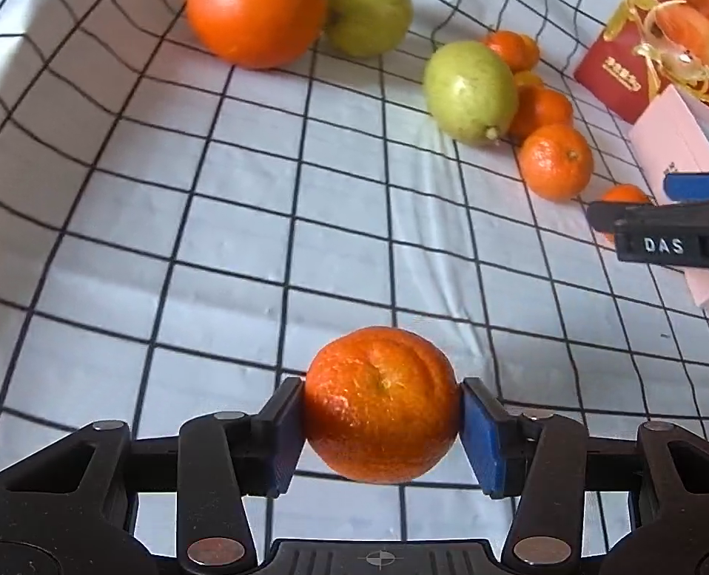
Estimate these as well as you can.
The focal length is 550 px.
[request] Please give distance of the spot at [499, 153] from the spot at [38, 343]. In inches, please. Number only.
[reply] 11.5
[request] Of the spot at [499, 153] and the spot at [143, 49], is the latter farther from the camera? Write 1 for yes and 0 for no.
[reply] 0
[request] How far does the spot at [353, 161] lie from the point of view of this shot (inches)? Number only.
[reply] 11.5
